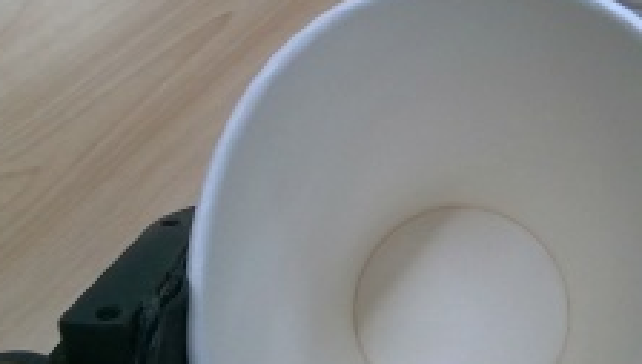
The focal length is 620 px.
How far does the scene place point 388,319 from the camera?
12.9 centimetres

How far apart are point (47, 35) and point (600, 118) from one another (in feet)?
0.718

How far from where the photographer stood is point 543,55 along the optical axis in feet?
0.295

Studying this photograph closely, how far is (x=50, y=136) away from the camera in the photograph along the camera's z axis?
0.759 feet

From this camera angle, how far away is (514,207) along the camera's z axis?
122 millimetres

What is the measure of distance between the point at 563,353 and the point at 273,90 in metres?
0.074

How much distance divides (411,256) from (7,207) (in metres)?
0.152

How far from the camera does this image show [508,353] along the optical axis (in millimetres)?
119

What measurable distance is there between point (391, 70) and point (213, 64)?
163 mm

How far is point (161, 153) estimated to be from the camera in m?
0.229

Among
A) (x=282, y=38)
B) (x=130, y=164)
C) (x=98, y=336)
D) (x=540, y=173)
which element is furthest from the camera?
(x=282, y=38)

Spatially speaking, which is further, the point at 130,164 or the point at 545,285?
the point at 130,164

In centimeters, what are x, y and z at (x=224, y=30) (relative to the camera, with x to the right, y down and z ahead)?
(-3.7, -5.9, 25.3)

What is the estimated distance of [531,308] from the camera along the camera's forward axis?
120 millimetres

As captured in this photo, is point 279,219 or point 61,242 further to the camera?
point 61,242

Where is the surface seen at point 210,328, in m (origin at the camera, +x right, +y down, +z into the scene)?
(-0.014, 0.018, 0.078)

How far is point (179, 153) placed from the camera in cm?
23.0

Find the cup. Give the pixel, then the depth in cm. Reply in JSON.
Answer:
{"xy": [460, 322], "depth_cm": 12.6}
